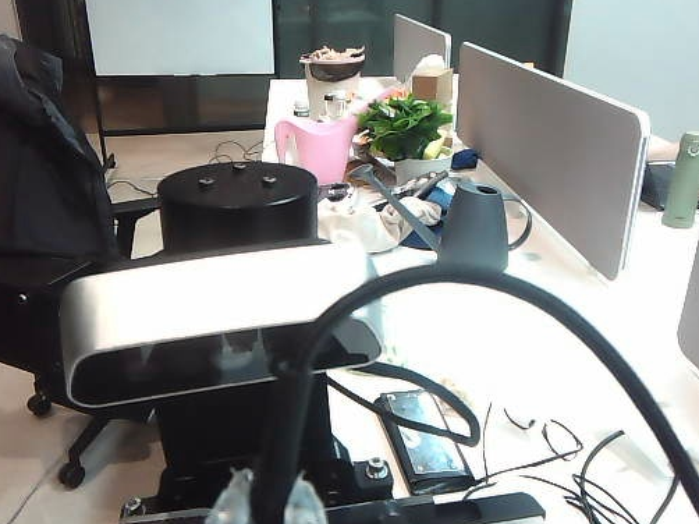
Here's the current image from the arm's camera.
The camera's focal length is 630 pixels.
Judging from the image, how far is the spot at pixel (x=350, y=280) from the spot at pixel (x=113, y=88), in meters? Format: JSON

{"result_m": 4.602}

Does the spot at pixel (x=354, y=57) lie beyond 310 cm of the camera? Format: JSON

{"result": false}

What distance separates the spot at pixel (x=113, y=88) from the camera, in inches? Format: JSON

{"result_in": 168.7}

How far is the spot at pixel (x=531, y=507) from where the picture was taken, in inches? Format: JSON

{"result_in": 8.0}

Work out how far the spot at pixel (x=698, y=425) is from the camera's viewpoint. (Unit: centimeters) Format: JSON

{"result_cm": 89.1}

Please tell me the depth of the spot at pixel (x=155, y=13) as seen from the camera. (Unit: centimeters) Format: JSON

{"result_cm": 352.0}

